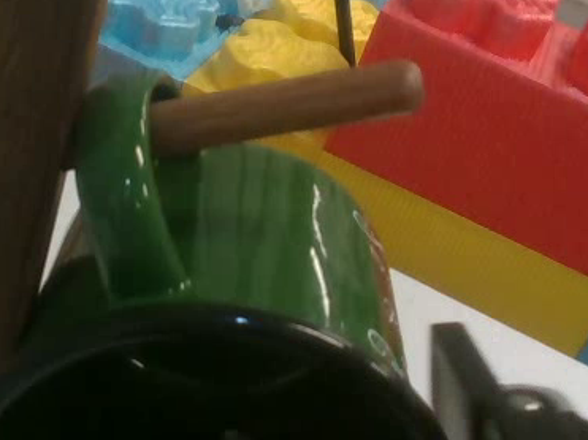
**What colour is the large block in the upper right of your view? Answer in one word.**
Red

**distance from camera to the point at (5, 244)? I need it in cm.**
It's 16.9 centimetres away.

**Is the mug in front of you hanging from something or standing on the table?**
The mug is hanging by its handle from a wooden peg.

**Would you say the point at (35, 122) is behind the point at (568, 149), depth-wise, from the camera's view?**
no

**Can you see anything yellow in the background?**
Yes, there are yellow block shapes in the background.

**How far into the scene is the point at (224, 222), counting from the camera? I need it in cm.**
That's 17.4 centimetres.

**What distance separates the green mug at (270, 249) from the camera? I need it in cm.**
It's roughly 17.2 centimetres from the lens.

